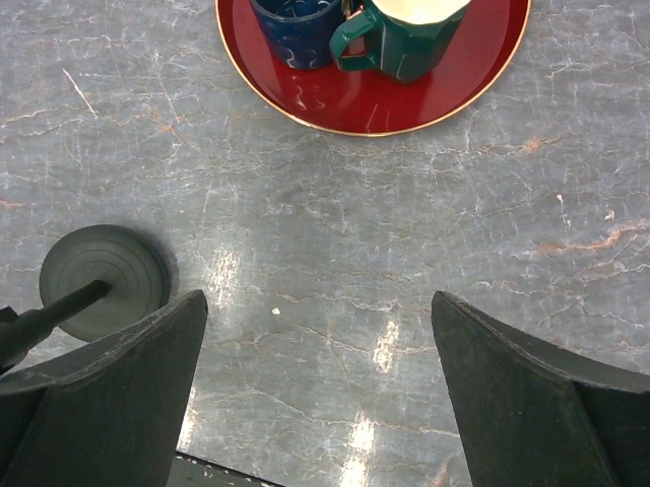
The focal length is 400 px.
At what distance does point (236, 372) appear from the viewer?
0.371 metres

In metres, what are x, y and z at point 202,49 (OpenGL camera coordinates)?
(-0.125, 0.203, -0.409)

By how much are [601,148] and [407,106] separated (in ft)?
0.615

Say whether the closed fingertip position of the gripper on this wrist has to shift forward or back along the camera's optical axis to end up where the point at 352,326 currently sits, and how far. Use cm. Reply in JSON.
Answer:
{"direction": "forward", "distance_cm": 22.0}

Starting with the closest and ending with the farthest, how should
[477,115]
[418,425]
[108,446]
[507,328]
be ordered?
[108,446] < [507,328] < [418,425] < [477,115]

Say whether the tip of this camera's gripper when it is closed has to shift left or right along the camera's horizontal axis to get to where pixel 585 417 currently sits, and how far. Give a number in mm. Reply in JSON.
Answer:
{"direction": "right", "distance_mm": 44}

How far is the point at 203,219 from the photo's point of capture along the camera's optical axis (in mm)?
389

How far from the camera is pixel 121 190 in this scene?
0.398 meters

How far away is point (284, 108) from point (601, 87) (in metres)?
0.307

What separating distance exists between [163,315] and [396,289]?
0.279 m

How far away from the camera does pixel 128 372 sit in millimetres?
90

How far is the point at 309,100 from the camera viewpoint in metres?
0.391

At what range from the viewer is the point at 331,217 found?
1.251 ft

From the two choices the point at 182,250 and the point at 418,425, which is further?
the point at 182,250

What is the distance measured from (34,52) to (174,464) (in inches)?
17.62

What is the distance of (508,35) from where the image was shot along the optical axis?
0.380m

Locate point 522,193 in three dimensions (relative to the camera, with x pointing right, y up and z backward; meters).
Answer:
(0.188, 0.048, -0.373)

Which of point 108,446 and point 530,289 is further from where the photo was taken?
point 530,289

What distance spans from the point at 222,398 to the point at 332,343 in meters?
0.115

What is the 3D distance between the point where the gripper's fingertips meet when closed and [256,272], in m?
0.239

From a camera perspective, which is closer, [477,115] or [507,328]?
[507,328]

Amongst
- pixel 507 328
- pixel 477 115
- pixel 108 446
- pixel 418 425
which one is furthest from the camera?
pixel 477 115

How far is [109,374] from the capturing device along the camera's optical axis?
0.082m

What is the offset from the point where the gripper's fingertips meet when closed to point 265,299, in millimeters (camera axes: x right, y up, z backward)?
(-53, -32, -228)

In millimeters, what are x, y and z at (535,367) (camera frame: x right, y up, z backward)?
(42, -24, -78)

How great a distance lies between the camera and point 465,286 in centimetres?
36.7
